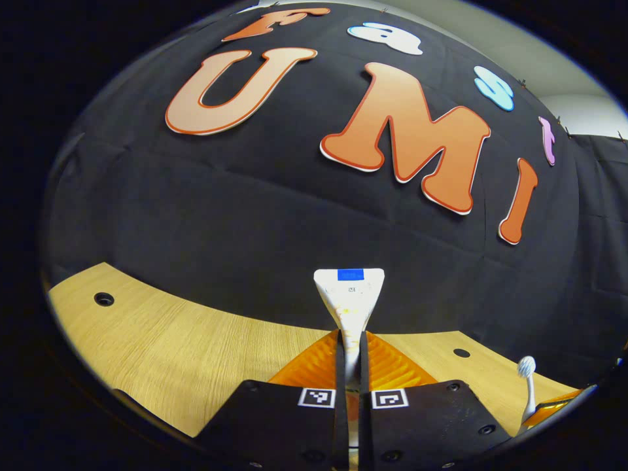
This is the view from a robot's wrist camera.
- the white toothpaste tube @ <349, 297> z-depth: 13.1 cm
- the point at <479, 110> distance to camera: 32.5 cm
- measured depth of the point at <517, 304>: 48.9 cm
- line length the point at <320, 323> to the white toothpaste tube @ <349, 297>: 36.0 cm
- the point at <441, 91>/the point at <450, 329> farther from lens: The point at <450, 329>
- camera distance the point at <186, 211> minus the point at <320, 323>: -7.4 cm
